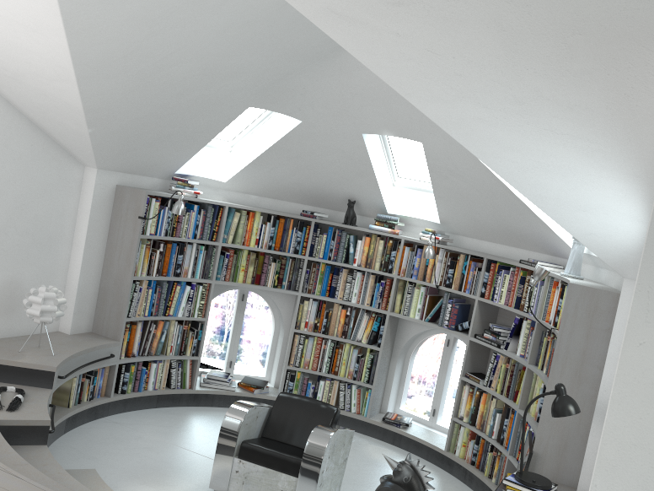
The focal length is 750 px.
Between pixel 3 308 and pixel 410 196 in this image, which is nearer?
pixel 3 308

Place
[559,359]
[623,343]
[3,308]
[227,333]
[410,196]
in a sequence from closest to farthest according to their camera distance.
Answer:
[623,343], [559,359], [3,308], [410,196], [227,333]

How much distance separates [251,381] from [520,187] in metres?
4.50

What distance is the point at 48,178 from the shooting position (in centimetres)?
617

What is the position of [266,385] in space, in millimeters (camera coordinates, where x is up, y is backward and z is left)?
(-1473, -7838, 632)

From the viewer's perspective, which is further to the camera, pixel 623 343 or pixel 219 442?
pixel 219 442

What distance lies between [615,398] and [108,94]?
3.93 meters

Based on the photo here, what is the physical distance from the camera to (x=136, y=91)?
17.4ft

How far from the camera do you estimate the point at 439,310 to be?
729cm

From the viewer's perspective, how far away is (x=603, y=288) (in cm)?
522

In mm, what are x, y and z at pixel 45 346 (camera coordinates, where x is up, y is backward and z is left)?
(-817, -6074, 2279)

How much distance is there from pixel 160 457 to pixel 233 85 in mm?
3011

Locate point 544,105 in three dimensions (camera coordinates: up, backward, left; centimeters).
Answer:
(61, -329, -96)

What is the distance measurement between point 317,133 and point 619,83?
4.05 metres

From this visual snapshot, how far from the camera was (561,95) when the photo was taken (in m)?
3.17

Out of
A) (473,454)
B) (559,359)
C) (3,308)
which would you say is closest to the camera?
(559,359)

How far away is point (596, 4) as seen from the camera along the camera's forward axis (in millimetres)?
2614

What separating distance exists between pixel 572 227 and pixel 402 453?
3.69m

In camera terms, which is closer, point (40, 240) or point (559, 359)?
point (559, 359)

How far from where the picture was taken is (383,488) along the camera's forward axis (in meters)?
3.91

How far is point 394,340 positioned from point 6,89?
4.41 meters

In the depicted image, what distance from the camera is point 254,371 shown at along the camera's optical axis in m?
25.9

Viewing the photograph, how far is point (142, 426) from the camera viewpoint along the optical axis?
21.8ft
